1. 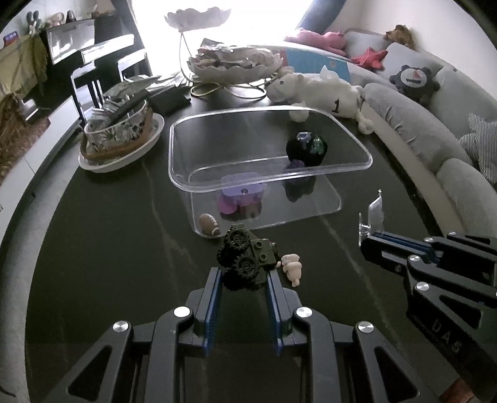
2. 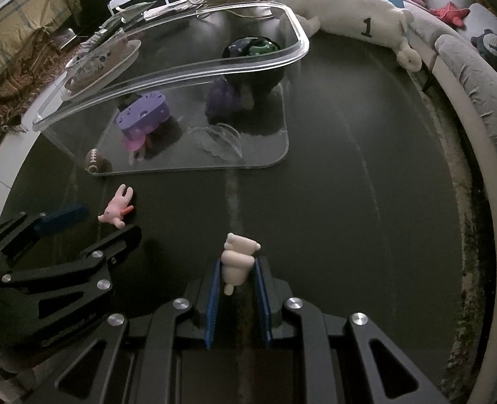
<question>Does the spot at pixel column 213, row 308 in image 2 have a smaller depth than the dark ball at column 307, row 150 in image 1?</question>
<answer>yes</answer>
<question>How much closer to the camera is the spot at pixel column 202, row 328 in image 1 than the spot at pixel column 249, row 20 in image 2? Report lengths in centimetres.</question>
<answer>27.8 cm</answer>
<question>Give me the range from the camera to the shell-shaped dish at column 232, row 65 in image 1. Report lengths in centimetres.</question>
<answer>43.6 cm</answer>
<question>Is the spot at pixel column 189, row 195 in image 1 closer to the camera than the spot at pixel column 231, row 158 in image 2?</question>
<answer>no</answer>
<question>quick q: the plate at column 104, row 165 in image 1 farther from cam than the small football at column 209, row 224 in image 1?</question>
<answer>yes</answer>
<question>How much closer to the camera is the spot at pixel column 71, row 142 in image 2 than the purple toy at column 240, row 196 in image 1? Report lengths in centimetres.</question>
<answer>10.5 cm</answer>
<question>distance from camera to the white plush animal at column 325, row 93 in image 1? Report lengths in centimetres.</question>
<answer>44.6 cm</answer>
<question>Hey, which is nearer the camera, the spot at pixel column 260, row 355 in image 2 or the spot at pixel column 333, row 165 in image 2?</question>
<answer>the spot at pixel column 260, row 355 in image 2</answer>
